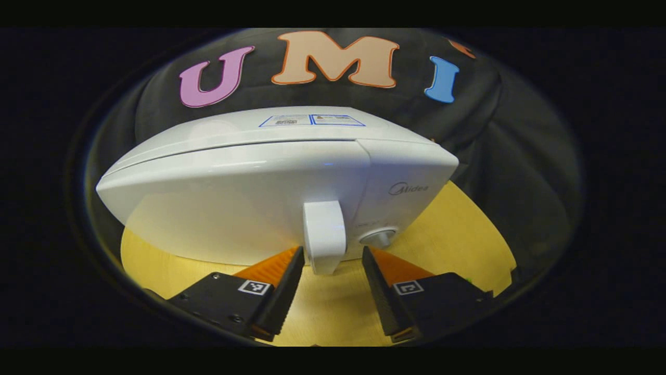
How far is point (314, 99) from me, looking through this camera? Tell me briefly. Point (314, 99) appears at a camera distance of 38.8 centimetres.
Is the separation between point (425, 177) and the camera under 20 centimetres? Yes.
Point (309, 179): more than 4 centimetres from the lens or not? Yes.
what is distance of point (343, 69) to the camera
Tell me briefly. The camera depth at point (343, 69) is 32.8 centimetres.
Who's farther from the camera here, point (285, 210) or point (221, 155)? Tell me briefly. For point (285, 210) versus point (221, 155), the deeper object is point (285, 210).
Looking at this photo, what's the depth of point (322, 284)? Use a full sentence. In this image, the depth of point (322, 284) is roughly 21.8 centimetres.
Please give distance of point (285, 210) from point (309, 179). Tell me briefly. The Euclidean distance from point (285, 210) to point (309, 179) measures 3.4 centimetres.
